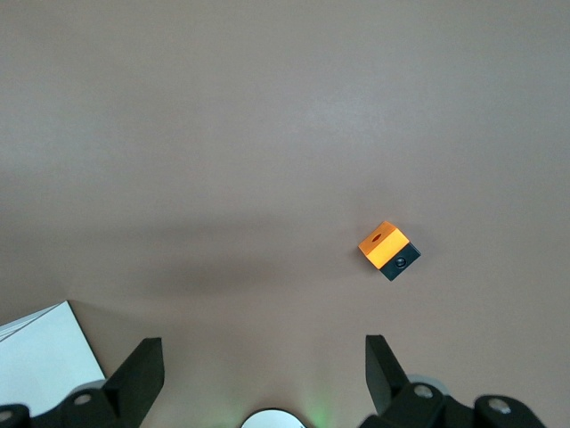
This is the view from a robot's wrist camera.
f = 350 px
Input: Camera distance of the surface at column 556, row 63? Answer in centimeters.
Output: 60.0 centimeters
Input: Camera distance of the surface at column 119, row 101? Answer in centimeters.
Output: 62.0 centimeters
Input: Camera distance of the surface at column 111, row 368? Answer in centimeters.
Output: 70.6 centimeters
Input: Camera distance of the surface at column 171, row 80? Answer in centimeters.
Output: 61.4 centimeters
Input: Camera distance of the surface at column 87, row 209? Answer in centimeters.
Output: 65.3 centimeters
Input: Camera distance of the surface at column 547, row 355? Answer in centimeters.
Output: 69.2 centimeters
